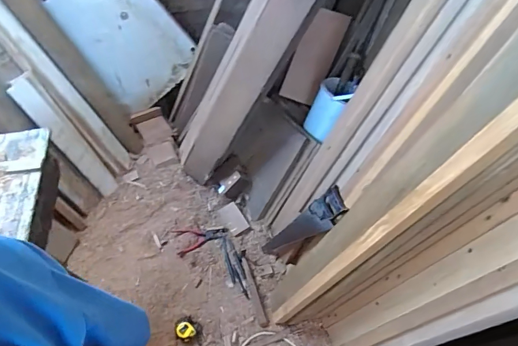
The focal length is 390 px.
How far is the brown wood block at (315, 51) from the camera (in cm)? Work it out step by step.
Edges: (334, 11), (294, 102)
Real size parallel to the image plane ≈ 37.9 cm
Apparent size = sqrt((334 - 294)^2 + (102 - 11)^2) = 99 px
Distance from the camera = focal length * real size / apparent size = 390 * 37.9 / 99 = 149.3 cm
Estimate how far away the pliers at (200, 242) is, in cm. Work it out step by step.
Edges: (177, 254), (228, 230)
Real size parallel to the image plane ≈ 22.0 cm
Apparent size = sqrt((228 - 177)^2 + (254 - 230)^2) = 56 px
Distance from the camera = focal length * real size / apparent size = 390 * 22.0 / 56 = 153.2 cm
